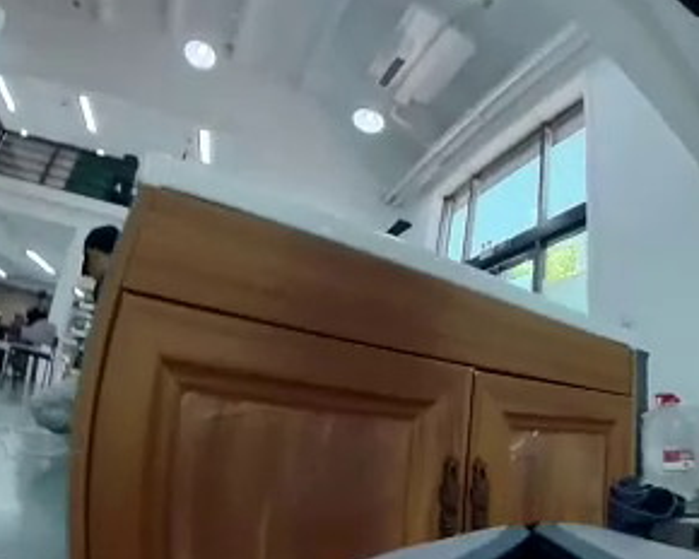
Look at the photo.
depth of the cabinet seen at 292,463 ... 0.249 metres.
depth of the spot at 353,434 ... 0.265 metres.
depth of the spot at 401,266 ... 0.313 metres.
depth of the spot at 668,97 ... 1.632 metres.
